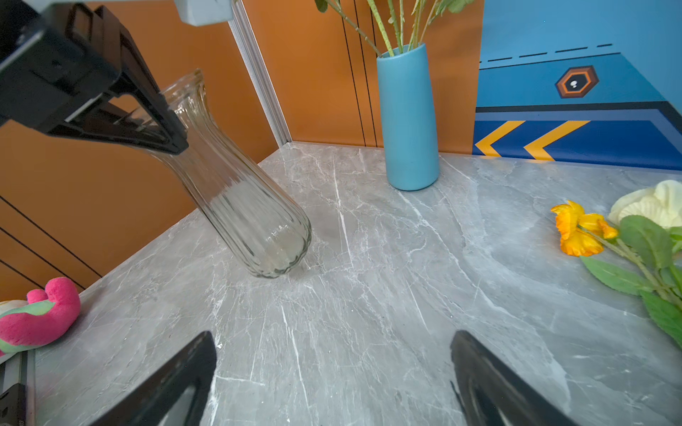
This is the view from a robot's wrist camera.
> For alignment with the vase seen at x=406, y=95, how should the TCP move sideways and vertically in the tool frame, in centimetres?
Lining up the fingers on the vase seen at x=406, y=95 means moving them 11.5 cm right and 6.5 cm up.
> Advance the TCP 60 cm along its approach direction: would it remain short of the vase seen at x=406, y=95?
Nope.
> How far left or right, up or down, and forward or back must the fingertips move to reach the stem seen at x=349, y=21, in centimetres?
The gripper-frame move from the fingertips to the stem seen at x=349, y=21 is 2.8 cm right, 15.3 cm up and 34.7 cm forward.
